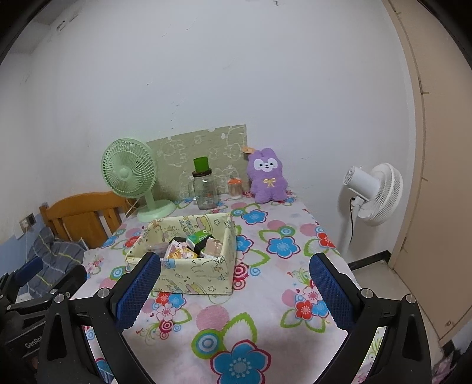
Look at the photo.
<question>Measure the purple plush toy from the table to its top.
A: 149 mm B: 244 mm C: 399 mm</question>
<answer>A</answer>
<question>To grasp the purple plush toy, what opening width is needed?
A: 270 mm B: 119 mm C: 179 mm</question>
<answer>B</answer>
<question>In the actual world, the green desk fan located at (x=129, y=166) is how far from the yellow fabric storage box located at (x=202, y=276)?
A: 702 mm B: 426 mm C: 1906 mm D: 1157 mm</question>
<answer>B</answer>
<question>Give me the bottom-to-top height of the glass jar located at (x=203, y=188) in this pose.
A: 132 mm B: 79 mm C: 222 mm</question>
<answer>A</answer>
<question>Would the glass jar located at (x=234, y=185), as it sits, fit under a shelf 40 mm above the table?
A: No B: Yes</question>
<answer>A</answer>
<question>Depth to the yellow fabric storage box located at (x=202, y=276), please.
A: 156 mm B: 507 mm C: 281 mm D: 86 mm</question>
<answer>C</answer>
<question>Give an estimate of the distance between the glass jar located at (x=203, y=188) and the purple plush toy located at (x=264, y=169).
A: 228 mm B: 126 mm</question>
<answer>A</answer>
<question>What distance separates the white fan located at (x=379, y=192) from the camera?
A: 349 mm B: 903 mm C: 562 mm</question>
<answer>C</answer>
